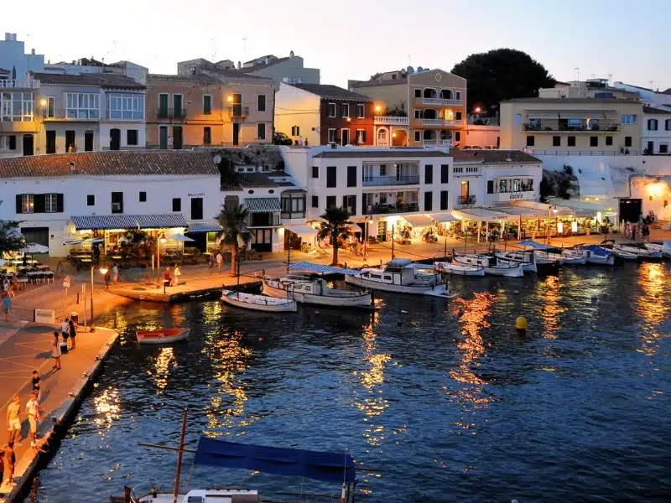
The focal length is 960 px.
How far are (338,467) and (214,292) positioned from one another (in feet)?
110

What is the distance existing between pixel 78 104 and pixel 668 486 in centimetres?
5774

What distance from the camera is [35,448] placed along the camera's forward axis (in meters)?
31.1

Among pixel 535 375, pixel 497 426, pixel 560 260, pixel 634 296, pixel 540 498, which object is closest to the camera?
pixel 540 498

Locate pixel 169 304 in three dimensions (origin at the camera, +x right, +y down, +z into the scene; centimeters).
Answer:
(-981, 315, 5697)

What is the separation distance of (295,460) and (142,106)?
56.5 meters

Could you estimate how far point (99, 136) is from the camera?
253 feet

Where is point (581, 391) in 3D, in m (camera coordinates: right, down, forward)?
(10.51, 5.96, 41.09)

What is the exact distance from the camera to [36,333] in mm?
46594

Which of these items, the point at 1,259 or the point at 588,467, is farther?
the point at 1,259

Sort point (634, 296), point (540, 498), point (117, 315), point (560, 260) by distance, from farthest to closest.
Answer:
point (560, 260) → point (634, 296) → point (117, 315) → point (540, 498)

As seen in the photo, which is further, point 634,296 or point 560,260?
point 560,260

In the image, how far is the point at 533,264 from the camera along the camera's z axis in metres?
72.9

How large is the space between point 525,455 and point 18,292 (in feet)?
111

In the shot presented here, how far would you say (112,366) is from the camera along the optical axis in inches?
1706

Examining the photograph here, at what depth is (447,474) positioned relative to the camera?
3184 centimetres

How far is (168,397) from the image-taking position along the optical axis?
3916 cm

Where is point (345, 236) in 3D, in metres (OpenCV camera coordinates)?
(0.77, -1.07, 70.31)

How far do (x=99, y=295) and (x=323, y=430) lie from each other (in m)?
25.8

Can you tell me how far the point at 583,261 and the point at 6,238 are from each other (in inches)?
1743

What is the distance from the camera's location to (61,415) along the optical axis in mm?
34344

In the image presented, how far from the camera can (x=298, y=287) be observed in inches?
2324

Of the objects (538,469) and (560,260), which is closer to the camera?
(538,469)
